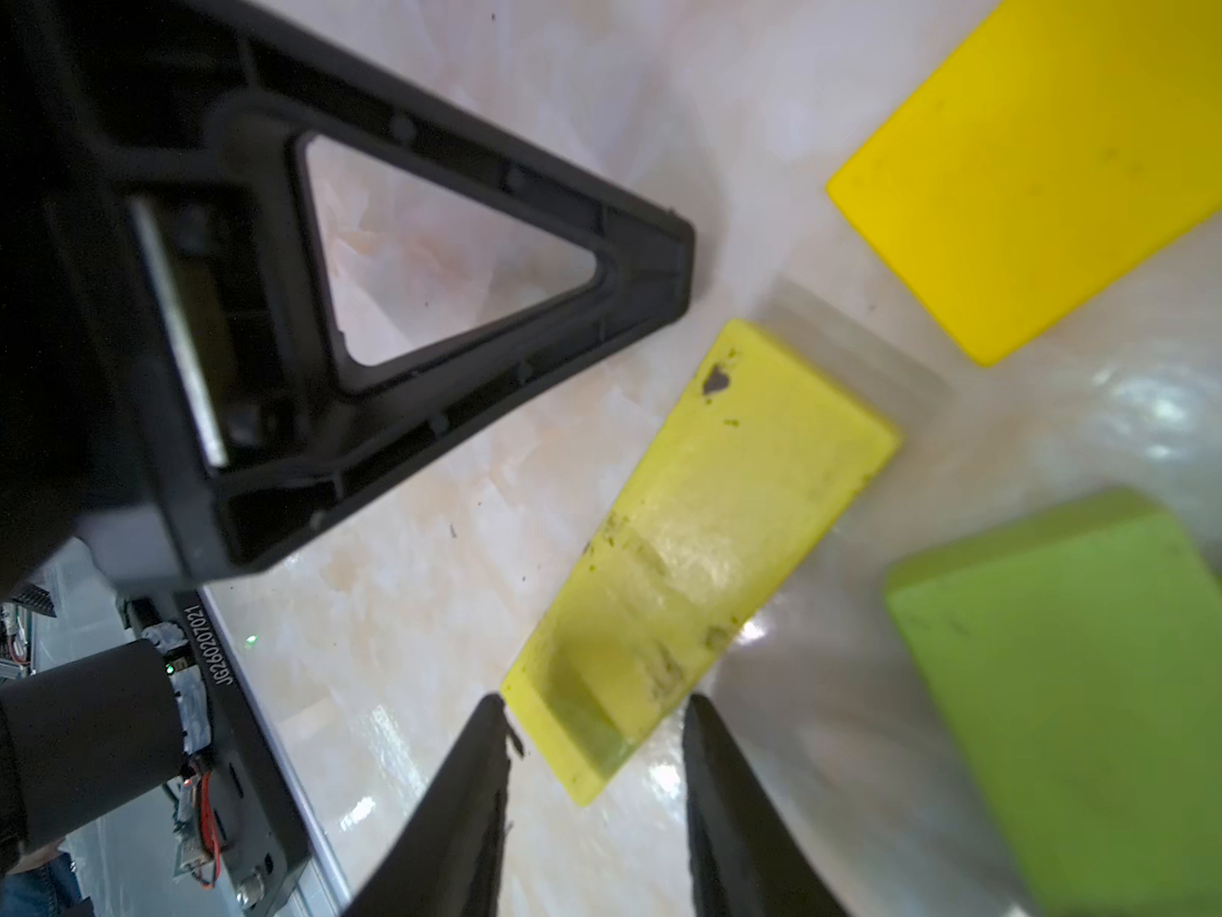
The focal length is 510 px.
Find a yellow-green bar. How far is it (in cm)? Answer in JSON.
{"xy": [719, 539], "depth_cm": 7.8}
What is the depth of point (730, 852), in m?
0.064
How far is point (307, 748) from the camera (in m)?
0.196
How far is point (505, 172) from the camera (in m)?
0.070
